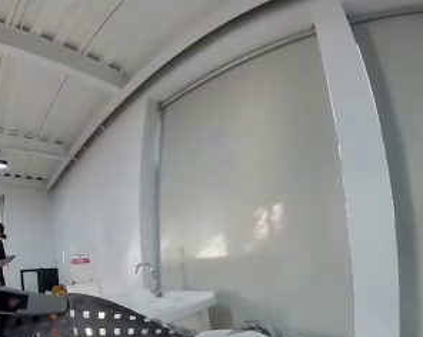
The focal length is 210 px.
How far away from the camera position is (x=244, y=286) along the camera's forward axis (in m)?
1.204

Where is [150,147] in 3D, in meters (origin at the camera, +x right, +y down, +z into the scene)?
(-0.558, -0.201, 2.157)

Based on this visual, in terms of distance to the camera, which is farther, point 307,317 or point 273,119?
point 273,119

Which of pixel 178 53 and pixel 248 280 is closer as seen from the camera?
pixel 248 280

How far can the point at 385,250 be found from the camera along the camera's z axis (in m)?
0.673

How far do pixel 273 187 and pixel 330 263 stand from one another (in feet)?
1.837

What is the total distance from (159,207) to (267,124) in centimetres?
113.5

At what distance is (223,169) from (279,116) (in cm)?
51.4

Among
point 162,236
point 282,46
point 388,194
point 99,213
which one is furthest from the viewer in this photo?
point 99,213

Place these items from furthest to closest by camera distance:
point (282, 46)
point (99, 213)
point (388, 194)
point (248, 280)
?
point (99, 213), point (282, 46), point (248, 280), point (388, 194)

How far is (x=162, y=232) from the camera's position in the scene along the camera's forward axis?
184.4 centimetres

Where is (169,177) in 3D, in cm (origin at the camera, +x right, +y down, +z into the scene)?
(-35.8, 7.1, 195.3)

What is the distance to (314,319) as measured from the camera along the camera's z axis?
868 millimetres

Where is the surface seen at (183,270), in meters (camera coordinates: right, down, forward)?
(-0.245, 0.754, 1.579)

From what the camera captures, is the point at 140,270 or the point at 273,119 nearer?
the point at 273,119

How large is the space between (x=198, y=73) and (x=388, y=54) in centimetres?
147.2

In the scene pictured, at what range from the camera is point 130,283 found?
1768mm

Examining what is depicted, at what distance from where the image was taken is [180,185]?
182.9cm

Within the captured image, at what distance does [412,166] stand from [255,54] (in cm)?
138.5

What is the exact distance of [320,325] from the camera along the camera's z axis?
0.836 m

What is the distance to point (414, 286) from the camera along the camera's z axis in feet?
1.989

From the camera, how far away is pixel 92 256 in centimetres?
243.9

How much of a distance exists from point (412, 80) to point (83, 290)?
3.325 metres
